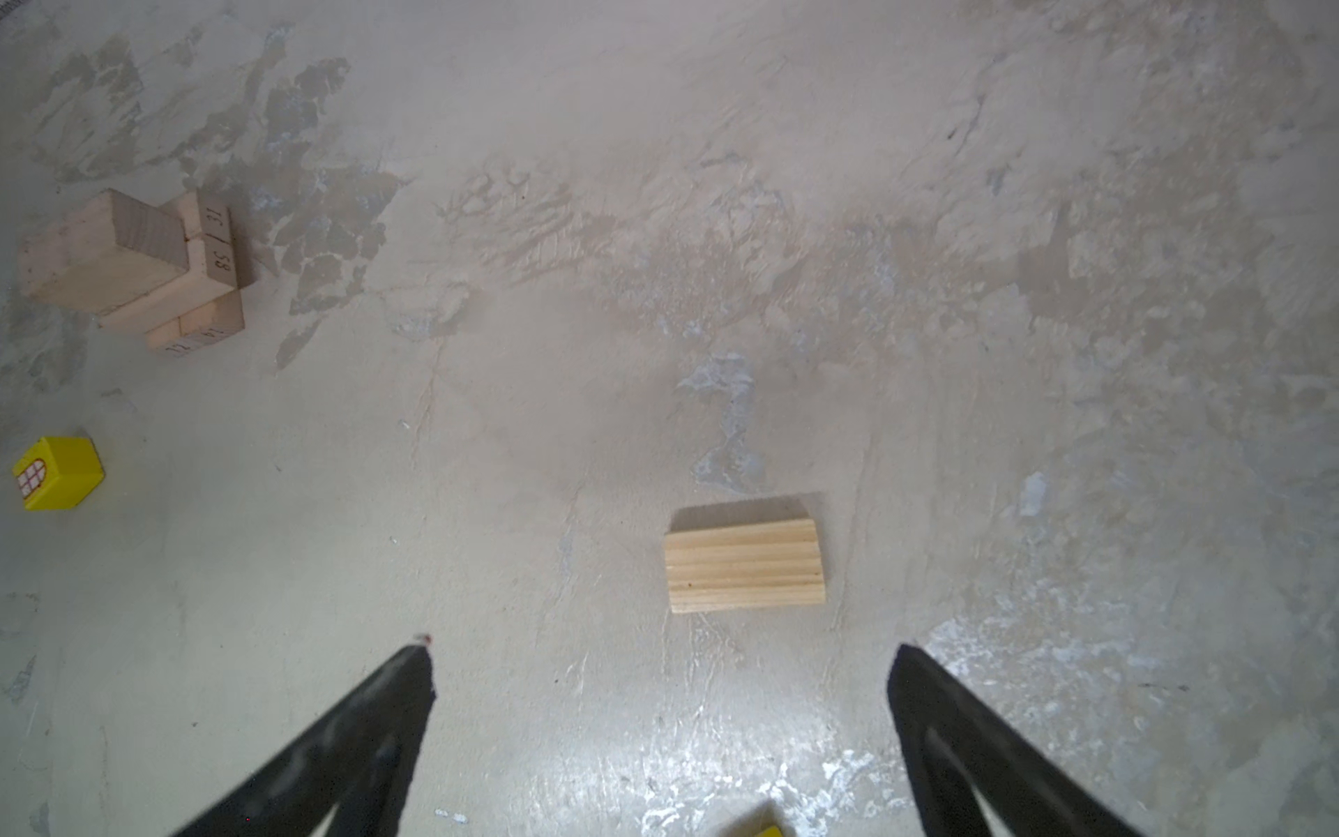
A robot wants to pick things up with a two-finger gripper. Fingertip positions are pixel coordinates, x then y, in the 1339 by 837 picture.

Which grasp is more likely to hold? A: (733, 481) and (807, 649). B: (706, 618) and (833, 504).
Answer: A

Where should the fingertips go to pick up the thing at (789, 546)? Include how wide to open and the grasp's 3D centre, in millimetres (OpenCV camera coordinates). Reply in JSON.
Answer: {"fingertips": [[734, 495], [751, 631]], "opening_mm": 51, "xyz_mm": [33, 57, 193]}

